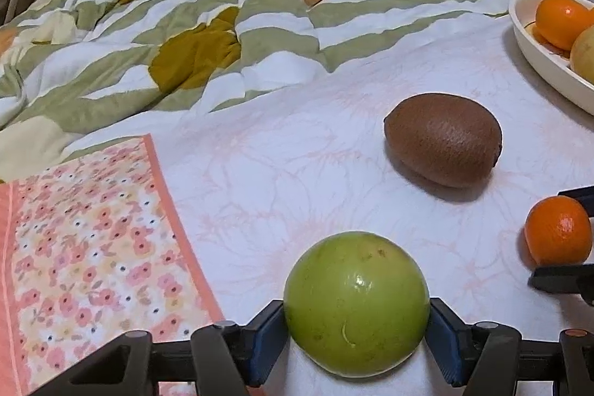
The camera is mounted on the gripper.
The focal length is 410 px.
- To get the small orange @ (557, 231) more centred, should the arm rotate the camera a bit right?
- yes
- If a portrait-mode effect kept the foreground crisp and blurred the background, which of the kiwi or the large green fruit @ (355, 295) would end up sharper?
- the large green fruit
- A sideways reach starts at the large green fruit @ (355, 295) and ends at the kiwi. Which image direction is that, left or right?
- right
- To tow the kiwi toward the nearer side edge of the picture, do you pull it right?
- yes
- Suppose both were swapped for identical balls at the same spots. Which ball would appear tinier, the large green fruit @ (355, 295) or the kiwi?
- the kiwi
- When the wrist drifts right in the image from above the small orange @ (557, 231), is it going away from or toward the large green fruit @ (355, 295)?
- away from
